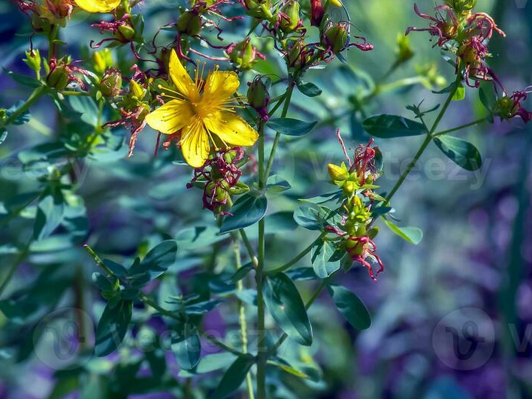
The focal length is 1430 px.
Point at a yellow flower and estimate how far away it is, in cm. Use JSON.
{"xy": [201, 113], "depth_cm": 28.1}
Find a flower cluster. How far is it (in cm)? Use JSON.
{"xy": [470, 40], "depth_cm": 28.1}
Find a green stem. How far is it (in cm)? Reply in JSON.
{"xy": [261, 293], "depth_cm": 29.6}
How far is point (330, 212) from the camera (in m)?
0.284
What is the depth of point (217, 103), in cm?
28.0
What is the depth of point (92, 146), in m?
0.319
